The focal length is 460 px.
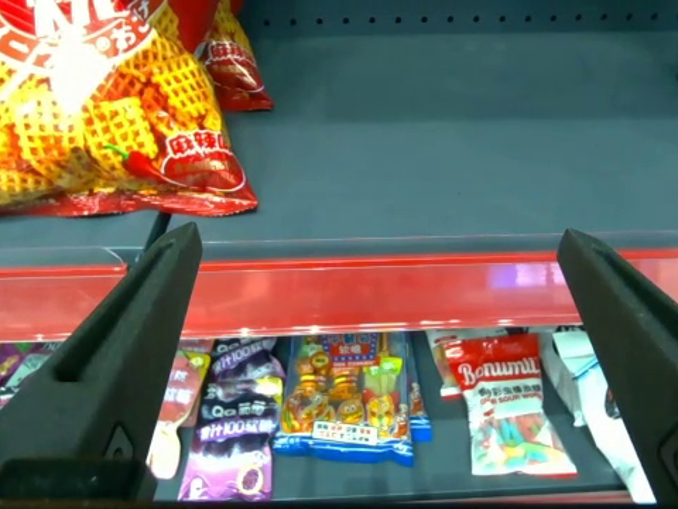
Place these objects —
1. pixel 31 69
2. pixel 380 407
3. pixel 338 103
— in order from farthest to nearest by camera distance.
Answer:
pixel 380 407 → pixel 338 103 → pixel 31 69

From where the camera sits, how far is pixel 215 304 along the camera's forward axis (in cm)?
23.8

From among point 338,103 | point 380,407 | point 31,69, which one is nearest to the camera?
point 31,69

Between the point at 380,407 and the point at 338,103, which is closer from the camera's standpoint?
the point at 338,103

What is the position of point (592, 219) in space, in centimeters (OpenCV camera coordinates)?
(14.4, -1.9, 25.7)

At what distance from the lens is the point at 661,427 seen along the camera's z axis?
0.272ft

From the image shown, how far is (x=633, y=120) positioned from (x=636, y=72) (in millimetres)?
91

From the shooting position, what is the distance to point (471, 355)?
24.59 inches

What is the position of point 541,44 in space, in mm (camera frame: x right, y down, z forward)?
(195, -201, 437)

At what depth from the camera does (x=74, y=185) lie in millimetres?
248

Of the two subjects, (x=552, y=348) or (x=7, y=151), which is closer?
(x=7, y=151)

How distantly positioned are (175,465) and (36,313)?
14.76 inches

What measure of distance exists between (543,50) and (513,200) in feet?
0.783

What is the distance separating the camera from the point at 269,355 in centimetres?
62.4

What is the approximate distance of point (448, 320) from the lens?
0.792 feet

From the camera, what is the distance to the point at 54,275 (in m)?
0.235

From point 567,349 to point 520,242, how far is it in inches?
16.60

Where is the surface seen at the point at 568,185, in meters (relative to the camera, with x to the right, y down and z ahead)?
(0.141, -0.042, 0.280)

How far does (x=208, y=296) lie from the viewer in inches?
9.27

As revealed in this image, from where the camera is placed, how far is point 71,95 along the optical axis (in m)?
0.228

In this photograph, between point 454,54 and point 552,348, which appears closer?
point 454,54

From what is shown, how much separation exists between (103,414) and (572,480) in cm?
60.3

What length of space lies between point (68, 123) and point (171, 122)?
48 millimetres
